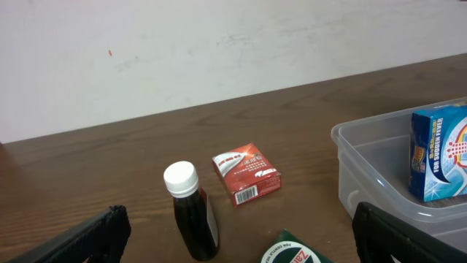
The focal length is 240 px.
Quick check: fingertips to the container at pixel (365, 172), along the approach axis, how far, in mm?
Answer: 102 mm
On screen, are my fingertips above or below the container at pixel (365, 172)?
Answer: below
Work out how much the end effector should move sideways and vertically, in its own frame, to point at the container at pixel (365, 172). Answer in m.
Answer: 0.117 m to the right; 0.052 m down
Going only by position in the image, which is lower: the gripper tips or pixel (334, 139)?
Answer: the gripper tips
